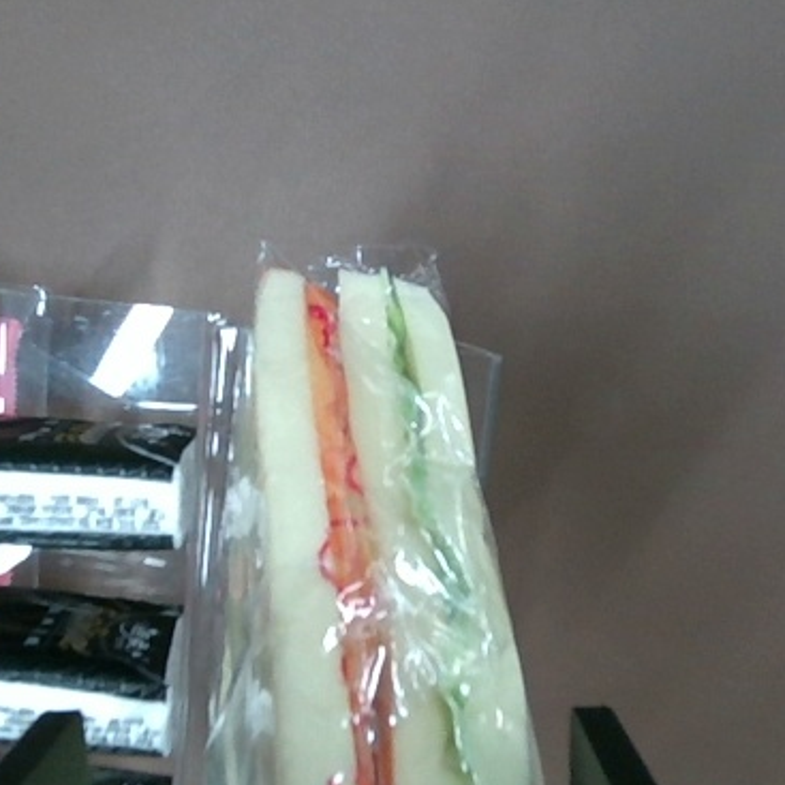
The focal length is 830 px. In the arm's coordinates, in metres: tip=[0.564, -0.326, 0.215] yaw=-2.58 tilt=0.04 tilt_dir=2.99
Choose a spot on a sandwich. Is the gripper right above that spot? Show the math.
Sandwich: pixel (356, 623)
Where the gripper would land: (336, 716)
Offset right in the picture ≈ 0.004 m
Offset up in the picture ≈ 0.019 m
Picture right, in the arm's axes = (cos(yaw), sin(yaw)) = (cos(-2.58), sin(-2.58)) = (-0.846, -0.533)
Picture up, in the arm's axes = (-sin(yaw), cos(yaw)) = (0.533, -0.846)
Move = offset right × picture right + offset up × picture up = 0.004 × (-0.846, -0.533) + 0.019 × (0.533, -0.846) = (0.007, -0.018) m
Target = tip + move = (0.564, -0.326) + (0.007, -0.018) = (0.571, -0.344) m
Length of the move = √(0.007² + (-0.018)²) = 0.019 m
Lined up (within 0.02 m)? 0.019 < 0.02, so yes
